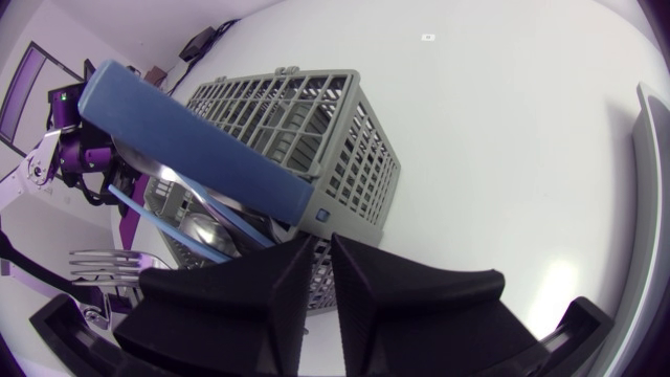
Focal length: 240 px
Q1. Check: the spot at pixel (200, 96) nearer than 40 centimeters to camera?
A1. yes

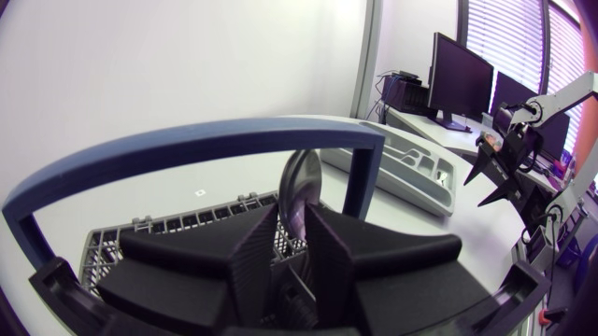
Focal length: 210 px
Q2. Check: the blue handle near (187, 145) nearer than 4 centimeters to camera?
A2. no

